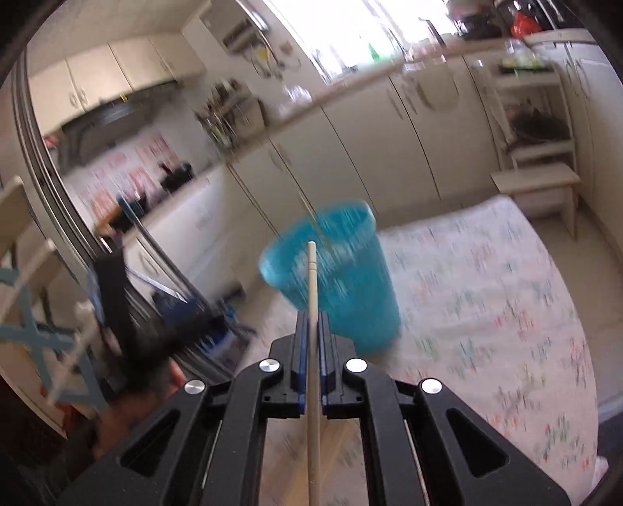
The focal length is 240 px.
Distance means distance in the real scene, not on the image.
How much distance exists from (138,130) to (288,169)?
1354 millimetres

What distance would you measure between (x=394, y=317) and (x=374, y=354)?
0.180ft

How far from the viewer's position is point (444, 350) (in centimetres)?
23.1

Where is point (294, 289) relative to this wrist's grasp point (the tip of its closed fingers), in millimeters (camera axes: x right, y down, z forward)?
(-18, -10, 92)

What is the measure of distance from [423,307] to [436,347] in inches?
2.69

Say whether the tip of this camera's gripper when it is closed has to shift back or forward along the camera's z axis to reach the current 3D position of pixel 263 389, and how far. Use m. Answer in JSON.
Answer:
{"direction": "back", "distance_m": 0.059}

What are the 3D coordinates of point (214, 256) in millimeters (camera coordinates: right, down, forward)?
(-567, -24, 1297)

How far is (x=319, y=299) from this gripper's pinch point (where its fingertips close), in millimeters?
93

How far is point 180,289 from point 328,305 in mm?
1114

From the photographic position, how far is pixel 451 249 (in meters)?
0.341

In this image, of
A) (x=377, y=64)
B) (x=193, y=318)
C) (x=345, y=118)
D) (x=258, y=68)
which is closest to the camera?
(x=193, y=318)

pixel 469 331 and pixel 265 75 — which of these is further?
pixel 265 75

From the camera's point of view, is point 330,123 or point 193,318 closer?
point 193,318

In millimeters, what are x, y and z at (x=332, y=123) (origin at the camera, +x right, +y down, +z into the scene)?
(95, -685, 1052)

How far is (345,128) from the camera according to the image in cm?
104.8

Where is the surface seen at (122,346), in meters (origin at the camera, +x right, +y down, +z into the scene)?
(-0.136, 0.061, 0.122)

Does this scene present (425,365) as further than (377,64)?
No

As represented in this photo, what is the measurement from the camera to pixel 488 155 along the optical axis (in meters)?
0.827

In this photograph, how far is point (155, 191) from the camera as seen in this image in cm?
149.1

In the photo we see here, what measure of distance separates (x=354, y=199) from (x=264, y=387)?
1334 mm

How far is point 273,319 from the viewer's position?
44.7 cm

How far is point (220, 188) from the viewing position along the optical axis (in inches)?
54.66

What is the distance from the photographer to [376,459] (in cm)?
4.1

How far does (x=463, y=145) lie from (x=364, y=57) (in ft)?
3.088

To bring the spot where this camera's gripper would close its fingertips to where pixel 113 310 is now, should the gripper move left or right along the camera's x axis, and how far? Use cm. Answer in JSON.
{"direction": "left", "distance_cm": 14.2}

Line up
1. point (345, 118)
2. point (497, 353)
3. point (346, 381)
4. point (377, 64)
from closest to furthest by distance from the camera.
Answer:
point (346, 381) → point (497, 353) → point (345, 118) → point (377, 64)

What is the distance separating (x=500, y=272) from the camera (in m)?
0.253
